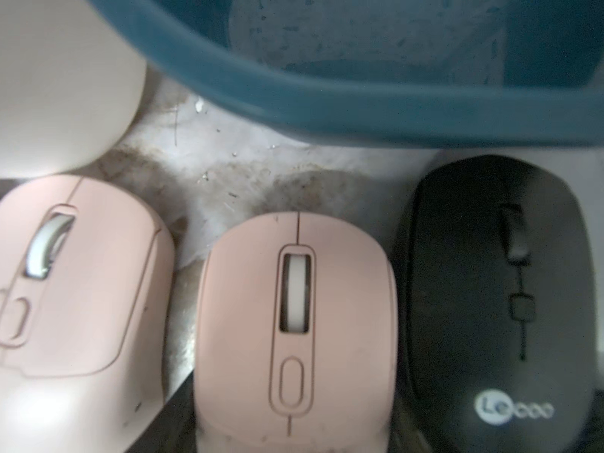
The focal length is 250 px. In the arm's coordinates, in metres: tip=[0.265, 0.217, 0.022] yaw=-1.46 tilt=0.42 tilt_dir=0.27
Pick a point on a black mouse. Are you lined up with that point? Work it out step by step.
Black mouse: pixel (499, 298)
Going straight down, the gripper lands at: (293, 370)
Offset right in the picture ≈ 0.059 m
Offset up in the picture ≈ 0.034 m
Picture right, in the arm's axes = (cos(yaw), sin(yaw)) = (cos(-1.46), sin(-1.46)) = (0.111, -0.994)
Picture up, in the arm's axes = (-sin(yaw), cos(yaw)) = (0.994, 0.111)
Move = offset right × picture right + offset up × picture up = 0.059 × (0.111, -0.994) + 0.034 × (0.994, 0.111) = (0.040, -0.055) m
Goal = tip + move = (0.265, 0.217) + (0.040, -0.055) = (0.305, 0.162) m
Length of the move = √(0.040² + (-0.055)²) = 0.068 m
Lined up (within 0.02 m)? 0.068 ≥ 0.02, so no
